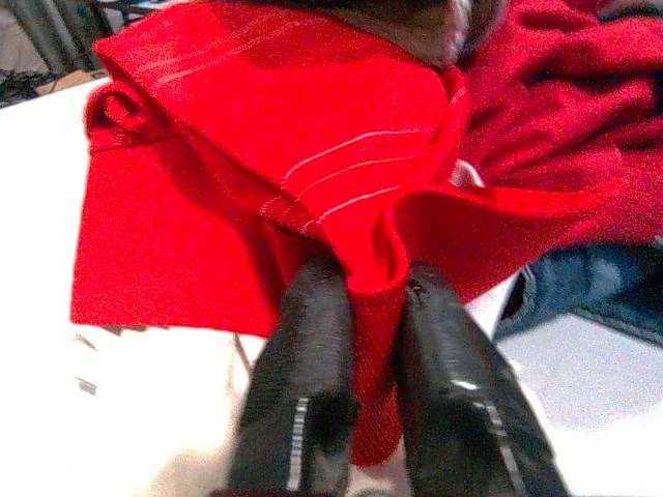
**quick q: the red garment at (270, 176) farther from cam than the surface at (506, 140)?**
no

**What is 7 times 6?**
7 times 6 is 42.

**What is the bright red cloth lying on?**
The bright red cloth is lying on a white surface.

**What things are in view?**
Red cloth, black gripper fingers, white table, blue denim

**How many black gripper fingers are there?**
Two

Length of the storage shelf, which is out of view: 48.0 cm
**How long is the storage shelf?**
The storage shelf is 48.0 cm long.

